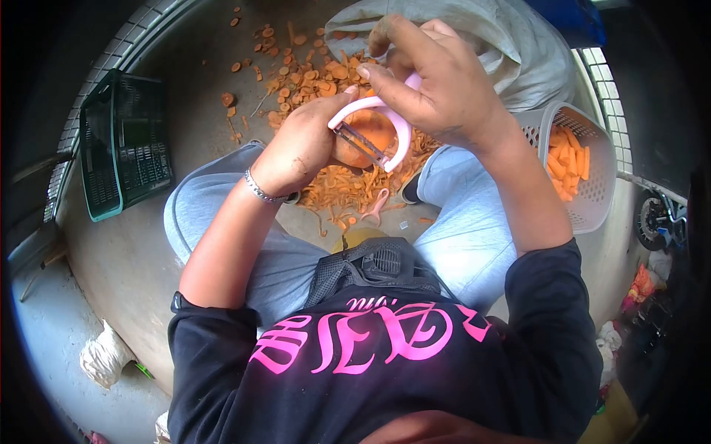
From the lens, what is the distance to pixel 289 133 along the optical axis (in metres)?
0.16

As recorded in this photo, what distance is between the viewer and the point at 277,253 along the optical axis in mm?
333

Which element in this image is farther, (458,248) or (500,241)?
(458,248)

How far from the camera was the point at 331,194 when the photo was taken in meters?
0.72

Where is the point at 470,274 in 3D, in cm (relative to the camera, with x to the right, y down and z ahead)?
(18.3, 8.3, 33.0)

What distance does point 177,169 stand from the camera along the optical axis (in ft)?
2.12

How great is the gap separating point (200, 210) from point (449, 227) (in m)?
0.40

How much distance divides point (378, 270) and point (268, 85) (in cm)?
66.4

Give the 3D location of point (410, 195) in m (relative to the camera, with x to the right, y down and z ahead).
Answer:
(0.169, -0.088, 0.706)

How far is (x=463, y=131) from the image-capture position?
139mm

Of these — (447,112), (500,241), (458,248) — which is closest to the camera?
(447,112)

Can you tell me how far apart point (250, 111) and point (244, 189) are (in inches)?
24.54

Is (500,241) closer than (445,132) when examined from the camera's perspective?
No

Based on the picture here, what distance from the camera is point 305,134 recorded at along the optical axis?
0.16m

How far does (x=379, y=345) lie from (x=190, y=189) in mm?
319

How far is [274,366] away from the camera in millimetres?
165

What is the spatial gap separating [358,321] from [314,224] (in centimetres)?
57.9

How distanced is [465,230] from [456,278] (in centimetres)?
8.0

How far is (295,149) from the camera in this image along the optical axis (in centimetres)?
15.9

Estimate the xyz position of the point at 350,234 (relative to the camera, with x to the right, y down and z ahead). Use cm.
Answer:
(-2.3, 3.9, 78.6)

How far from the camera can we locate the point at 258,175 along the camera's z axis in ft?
0.55

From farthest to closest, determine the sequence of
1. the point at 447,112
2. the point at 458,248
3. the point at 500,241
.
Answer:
1. the point at 458,248
2. the point at 500,241
3. the point at 447,112

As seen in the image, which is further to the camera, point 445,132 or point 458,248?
point 458,248
